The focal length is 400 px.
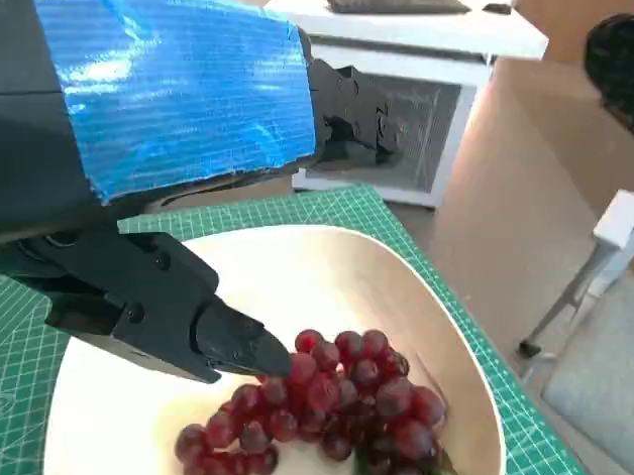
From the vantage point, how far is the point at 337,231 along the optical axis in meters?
0.325

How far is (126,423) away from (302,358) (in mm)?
112

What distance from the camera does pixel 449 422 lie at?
24.0 cm

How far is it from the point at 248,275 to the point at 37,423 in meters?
0.166

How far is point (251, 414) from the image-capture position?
217 mm

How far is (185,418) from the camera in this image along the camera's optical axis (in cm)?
24.9

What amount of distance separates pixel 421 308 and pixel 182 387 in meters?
0.174

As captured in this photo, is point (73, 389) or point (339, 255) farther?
point (339, 255)

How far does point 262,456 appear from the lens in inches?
8.72

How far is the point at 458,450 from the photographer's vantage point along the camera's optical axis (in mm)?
221

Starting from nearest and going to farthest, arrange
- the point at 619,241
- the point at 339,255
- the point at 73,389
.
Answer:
the point at 73,389, the point at 339,255, the point at 619,241

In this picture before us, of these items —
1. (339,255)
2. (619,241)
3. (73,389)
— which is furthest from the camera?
(619,241)

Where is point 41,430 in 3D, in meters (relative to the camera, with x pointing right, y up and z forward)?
(-0.167, -0.117, 0.238)

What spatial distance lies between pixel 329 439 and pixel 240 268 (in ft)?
0.476

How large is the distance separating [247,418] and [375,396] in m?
0.073

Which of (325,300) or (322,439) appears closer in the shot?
(322,439)

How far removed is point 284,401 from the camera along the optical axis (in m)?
0.215

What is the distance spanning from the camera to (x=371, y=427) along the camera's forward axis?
22.9cm

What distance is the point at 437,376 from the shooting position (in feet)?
0.853

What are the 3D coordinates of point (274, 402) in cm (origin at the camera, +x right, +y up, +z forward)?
(-2.3, -9.0, 21.5)

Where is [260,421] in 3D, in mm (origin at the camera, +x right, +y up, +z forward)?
(-31, -101, 216)

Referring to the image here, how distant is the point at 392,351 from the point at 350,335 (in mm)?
28

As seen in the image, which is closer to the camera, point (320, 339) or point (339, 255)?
point (320, 339)
